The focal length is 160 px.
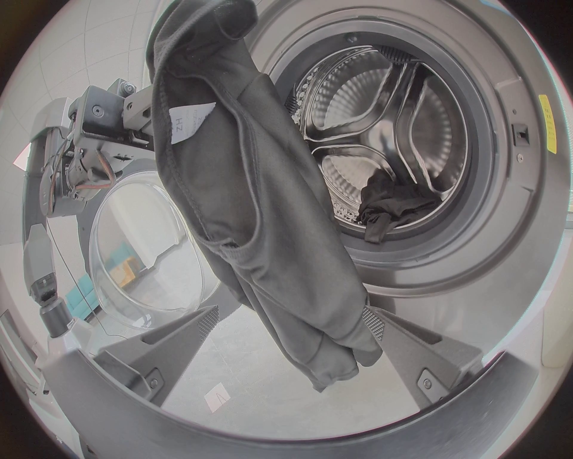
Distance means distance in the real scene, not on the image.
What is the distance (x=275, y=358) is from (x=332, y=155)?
2.242ft

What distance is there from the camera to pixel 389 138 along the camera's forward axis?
31.0 cm

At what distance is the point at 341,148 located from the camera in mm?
422

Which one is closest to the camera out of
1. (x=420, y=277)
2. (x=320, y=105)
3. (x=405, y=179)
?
(x=420, y=277)

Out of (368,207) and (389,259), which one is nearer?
(389,259)

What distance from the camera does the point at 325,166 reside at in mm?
501

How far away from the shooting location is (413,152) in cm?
29.5

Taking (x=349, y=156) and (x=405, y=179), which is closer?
(x=405, y=179)

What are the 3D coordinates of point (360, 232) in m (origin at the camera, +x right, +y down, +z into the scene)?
(0.140, 0.006, 0.279)

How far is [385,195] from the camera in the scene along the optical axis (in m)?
0.312

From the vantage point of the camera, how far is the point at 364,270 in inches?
9.72

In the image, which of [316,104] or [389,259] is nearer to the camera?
[389,259]

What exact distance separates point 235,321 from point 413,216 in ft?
2.375

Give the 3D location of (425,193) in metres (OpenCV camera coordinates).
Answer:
(0.330, -0.086, 0.287)

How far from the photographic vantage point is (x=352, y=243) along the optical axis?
10.33 inches

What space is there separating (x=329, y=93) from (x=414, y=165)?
313mm

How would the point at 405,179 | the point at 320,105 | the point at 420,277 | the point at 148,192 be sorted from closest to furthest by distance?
the point at 420,277 < the point at 148,192 < the point at 405,179 < the point at 320,105

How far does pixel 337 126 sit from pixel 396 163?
0.651 feet

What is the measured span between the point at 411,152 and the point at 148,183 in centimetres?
57.4

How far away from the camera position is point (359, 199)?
49.5 centimetres

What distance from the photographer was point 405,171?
332 mm

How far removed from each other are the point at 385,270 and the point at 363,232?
8.4cm

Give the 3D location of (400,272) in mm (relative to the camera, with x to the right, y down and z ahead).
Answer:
(175, 66, 201)
